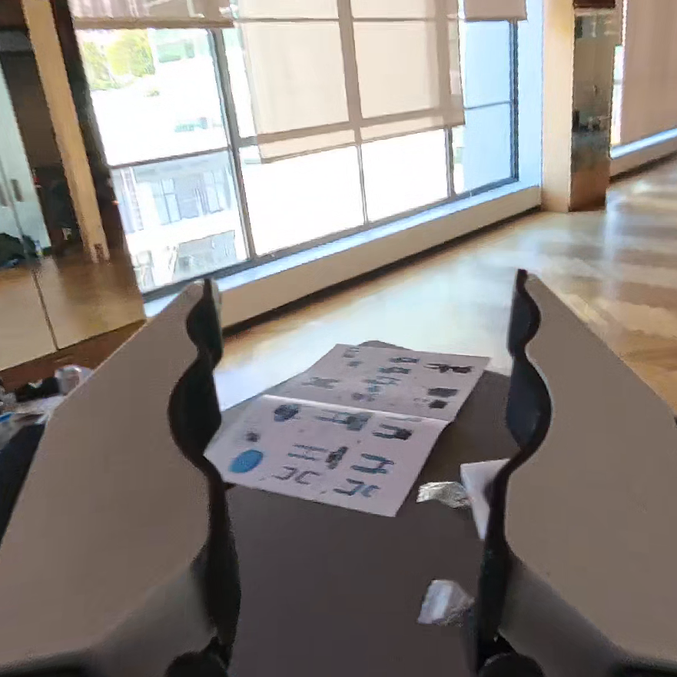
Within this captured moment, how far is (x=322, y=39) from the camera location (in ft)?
15.128

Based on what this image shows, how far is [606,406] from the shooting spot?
0.091 metres

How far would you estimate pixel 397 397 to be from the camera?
89.4 centimetres

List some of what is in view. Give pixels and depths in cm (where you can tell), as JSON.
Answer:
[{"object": "open printed booklet", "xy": [342, 427], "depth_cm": 82.5}, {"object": "dark table", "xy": [333, 595], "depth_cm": 56.7}, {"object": "small clear bag", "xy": [442, 602]}]

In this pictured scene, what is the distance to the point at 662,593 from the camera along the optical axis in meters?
0.065

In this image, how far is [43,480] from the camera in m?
0.084

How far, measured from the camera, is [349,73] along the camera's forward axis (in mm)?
4839
